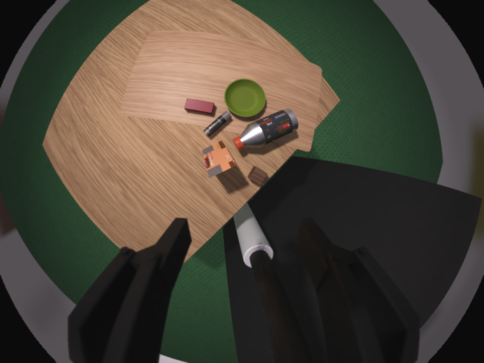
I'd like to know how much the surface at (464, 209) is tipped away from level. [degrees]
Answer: 90
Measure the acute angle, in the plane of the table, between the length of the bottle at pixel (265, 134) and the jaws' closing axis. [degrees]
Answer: 26
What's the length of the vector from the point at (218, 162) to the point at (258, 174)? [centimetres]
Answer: 10.5
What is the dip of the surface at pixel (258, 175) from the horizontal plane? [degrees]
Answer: 1
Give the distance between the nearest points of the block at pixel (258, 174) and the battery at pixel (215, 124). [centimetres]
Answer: 12.2
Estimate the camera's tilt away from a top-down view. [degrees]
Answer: 14
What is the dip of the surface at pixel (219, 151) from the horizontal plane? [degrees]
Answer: 64
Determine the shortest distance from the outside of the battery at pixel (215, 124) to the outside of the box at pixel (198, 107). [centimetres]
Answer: 1.6
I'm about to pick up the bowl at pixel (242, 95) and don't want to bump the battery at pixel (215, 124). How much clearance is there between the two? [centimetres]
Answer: 0.6
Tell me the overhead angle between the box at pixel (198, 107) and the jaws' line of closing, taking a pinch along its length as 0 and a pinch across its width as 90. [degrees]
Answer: 13
